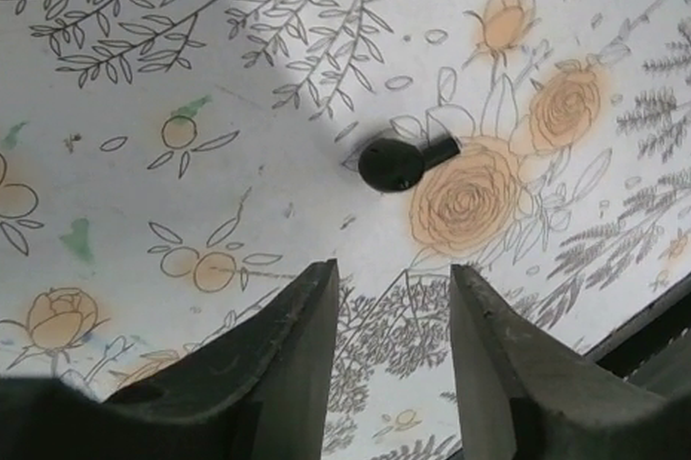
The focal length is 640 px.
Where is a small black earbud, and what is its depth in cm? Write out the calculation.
Position in the image: (394, 163)
Opposite edges: (358, 166), (440, 164)
Span in pixels = sqrt((440 - 358)^2 + (166 - 164)^2) = 82 px
Physical span ≈ 2.4 cm
Distance from the camera = focal length * physical span / span in pixels = 640 * 2.4 / 82 = 18.7 cm
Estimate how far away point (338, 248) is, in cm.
18.7
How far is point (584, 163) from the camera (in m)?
0.214
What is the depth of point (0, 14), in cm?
12.6
